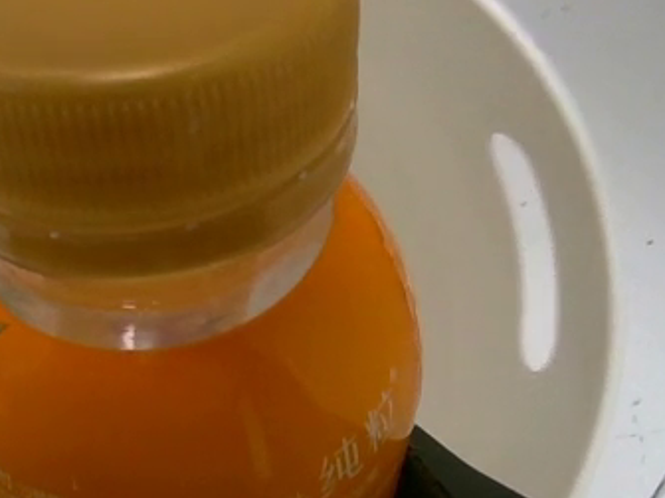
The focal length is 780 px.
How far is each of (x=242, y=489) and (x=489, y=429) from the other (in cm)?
14.6

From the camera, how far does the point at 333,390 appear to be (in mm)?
90

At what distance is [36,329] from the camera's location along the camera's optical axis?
0.079m

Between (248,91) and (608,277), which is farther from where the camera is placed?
(608,277)

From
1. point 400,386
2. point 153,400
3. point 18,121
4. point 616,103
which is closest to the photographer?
point 18,121

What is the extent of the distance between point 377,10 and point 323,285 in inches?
4.77

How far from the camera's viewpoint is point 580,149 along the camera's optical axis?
179mm

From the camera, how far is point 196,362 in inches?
3.17

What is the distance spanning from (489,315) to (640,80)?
26.9 cm

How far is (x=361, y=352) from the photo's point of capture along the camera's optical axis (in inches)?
3.66

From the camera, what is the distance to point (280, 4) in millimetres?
64

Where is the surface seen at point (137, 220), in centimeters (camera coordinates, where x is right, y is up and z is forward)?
(-1.7, 0.2, 6.6)

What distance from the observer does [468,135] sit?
209mm

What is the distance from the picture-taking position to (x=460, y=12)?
0.586ft

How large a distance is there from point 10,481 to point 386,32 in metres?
0.147

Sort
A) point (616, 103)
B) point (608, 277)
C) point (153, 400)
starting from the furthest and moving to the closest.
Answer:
point (616, 103), point (608, 277), point (153, 400)

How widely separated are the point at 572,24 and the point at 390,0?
0.909ft

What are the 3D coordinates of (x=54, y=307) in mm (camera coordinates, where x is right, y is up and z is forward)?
(-28, -6, 76)

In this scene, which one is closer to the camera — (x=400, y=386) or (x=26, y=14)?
(x=26, y=14)

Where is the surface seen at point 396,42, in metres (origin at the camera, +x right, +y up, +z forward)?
(0.015, 0.050, 0.198)

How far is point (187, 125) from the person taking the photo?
6.2 cm

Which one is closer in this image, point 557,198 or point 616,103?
point 557,198

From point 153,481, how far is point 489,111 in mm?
139
